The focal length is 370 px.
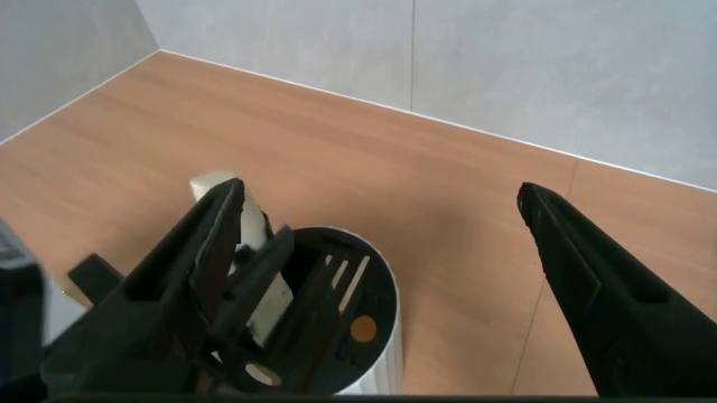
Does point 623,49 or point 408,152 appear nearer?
point 623,49

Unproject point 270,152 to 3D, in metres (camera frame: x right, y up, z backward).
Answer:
(-0.177, 0.101, -0.762)

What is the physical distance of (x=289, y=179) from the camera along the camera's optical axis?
0.701 metres

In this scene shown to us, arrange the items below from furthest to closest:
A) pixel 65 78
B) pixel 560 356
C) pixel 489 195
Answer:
pixel 65 78 → pixel 489 195 → pixel 560 356

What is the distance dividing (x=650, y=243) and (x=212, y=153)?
803 mm

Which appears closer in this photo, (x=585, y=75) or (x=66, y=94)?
(x=585, y=75)

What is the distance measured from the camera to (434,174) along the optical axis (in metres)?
0.666

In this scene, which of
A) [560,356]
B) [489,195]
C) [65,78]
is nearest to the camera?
[560,356]

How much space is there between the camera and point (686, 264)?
0.512m

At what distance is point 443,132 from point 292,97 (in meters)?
0.362

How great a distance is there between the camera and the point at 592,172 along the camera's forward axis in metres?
0.616

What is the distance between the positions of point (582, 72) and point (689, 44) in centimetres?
11.7

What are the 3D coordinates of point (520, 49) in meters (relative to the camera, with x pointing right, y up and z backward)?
(0.253, 0.233, -0.555)

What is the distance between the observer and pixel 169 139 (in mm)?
827

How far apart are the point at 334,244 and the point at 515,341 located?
29.2 cm

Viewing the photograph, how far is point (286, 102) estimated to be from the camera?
2.771 ft

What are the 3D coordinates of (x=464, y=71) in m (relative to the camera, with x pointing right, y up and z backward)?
(0.188, 0.225, -0.626)

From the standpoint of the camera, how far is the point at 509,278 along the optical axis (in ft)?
1.694

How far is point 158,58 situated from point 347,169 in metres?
0.731

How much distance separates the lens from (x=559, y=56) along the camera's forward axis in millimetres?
533

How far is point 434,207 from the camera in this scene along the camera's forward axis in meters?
0.618

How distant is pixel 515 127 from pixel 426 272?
1.061ft
